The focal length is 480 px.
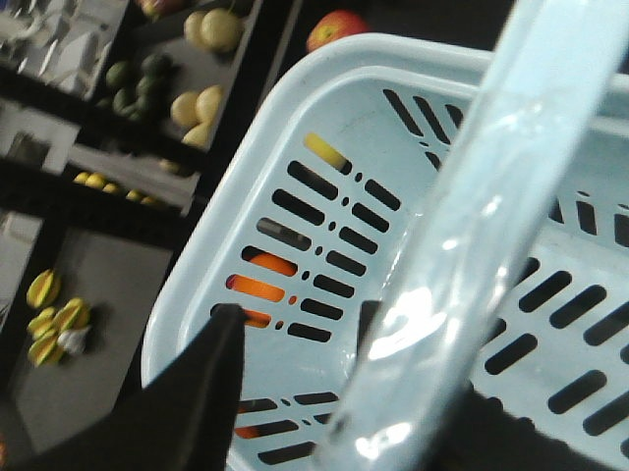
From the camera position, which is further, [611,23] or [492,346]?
[492,346]

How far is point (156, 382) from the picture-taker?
0.080m

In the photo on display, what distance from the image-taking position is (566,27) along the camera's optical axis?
2.87 inches

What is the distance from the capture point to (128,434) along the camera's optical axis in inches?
2.66

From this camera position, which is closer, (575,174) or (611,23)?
(611,23)

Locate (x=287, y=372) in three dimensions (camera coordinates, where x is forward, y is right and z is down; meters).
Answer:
(0.289, -0.010, 0.093)

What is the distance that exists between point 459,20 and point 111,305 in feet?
2.946

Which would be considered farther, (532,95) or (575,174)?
(575,174)

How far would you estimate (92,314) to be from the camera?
113.5 centimetres

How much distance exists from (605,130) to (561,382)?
0.155 metres

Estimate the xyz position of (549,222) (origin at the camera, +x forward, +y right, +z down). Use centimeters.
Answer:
(28.5, 14.3, 0.4)

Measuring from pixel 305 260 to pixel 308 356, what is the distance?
64 mm

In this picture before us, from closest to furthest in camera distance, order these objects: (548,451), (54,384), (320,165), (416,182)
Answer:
(548,451) → (320,165) → (416,182) → (54,384)

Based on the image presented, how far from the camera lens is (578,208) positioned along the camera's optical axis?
9.35 inches

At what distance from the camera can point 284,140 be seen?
239mm

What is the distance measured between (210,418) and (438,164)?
24.3 centimetres

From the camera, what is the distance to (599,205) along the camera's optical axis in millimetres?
222

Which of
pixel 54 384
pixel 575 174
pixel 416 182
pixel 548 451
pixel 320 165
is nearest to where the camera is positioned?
pixel 548 451

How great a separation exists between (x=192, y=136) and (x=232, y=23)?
0.257m

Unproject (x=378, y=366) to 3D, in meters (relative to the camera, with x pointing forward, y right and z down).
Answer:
(0.074, 0.011, 0.023)

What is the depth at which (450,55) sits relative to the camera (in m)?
0.182

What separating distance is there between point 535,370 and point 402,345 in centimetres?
23.7

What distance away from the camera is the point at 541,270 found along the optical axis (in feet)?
0.922
